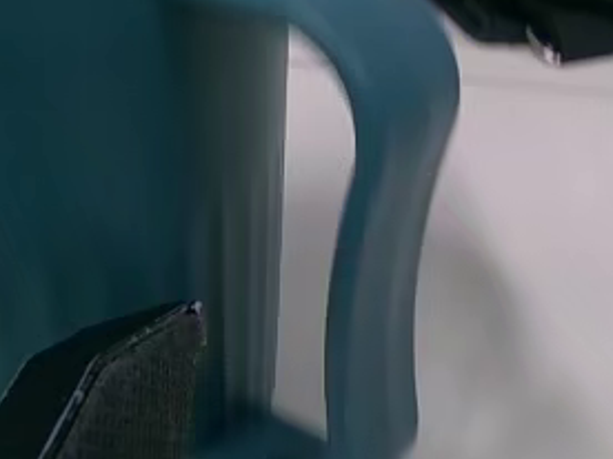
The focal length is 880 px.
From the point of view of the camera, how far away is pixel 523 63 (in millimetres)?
327

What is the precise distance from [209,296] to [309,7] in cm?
4.5

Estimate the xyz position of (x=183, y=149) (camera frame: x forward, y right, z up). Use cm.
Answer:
(10.4, -1.4, 0.9)

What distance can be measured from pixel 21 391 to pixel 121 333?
0.46 inches

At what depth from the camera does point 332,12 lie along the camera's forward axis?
0.087 m

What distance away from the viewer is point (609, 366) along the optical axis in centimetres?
16.6

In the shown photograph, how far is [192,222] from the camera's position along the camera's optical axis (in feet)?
0.359

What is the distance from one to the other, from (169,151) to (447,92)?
0.033m

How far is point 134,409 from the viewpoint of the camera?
81 millimetres

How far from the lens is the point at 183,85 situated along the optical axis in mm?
99

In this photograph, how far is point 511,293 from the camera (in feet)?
0.608

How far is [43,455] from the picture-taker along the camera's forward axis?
67 millimetres

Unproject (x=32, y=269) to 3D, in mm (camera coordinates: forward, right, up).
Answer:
(103, -31, -5)

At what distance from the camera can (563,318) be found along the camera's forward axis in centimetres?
17.8

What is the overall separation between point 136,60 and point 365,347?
41mm

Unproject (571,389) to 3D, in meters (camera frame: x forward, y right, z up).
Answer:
(0.160, 0.050, -0.030)
